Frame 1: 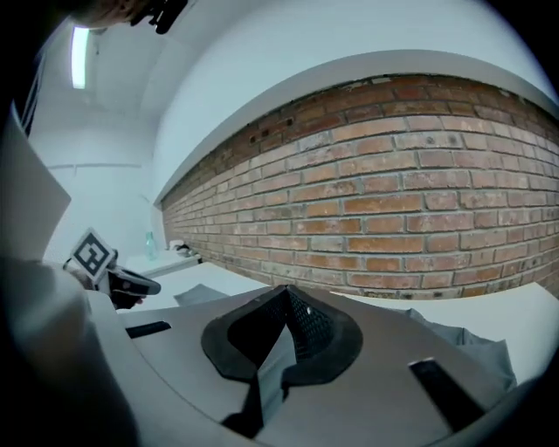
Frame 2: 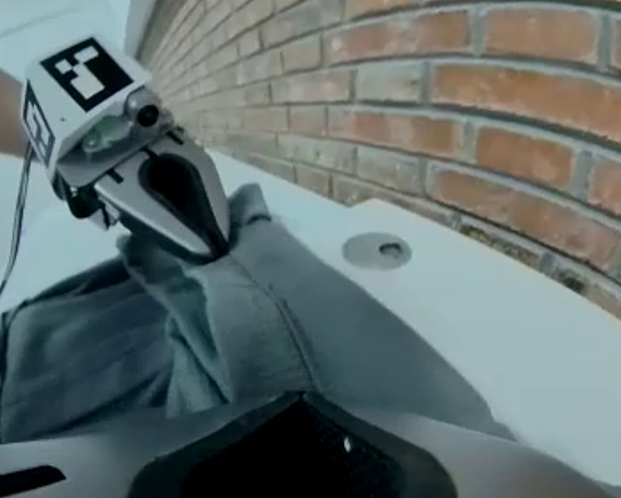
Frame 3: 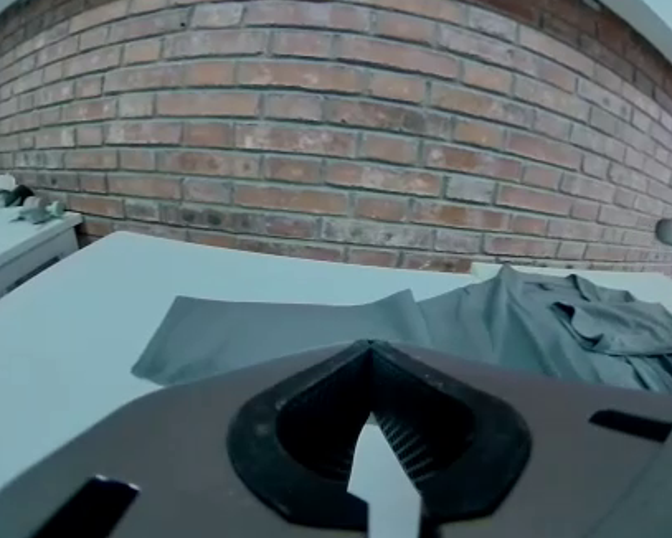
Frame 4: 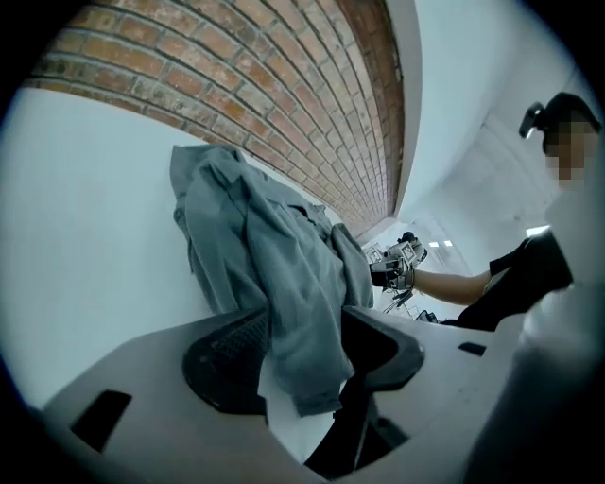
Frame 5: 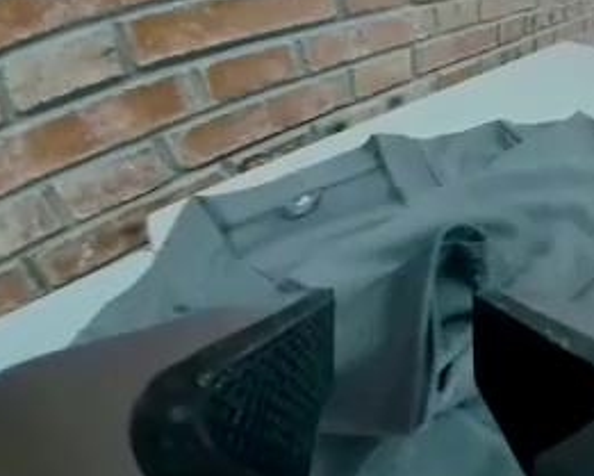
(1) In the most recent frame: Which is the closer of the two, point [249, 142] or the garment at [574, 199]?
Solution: The garment at [574, 199].
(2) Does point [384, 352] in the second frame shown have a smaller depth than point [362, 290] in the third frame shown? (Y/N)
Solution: Y.
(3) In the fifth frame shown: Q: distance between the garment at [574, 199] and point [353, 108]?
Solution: Approx. 31.6 centimeters.
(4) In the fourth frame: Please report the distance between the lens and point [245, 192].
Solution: Approx. 14.8 centimeters.
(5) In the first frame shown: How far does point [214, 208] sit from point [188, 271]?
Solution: Approx. 41.5 centimeters.
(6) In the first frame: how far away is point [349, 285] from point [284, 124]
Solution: Approx. 64.2 centimeters.
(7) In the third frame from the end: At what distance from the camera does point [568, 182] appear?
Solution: Approx. 42.1 centimeters.
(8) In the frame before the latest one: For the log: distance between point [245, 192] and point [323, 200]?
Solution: Approx. 88.4 centimeters.
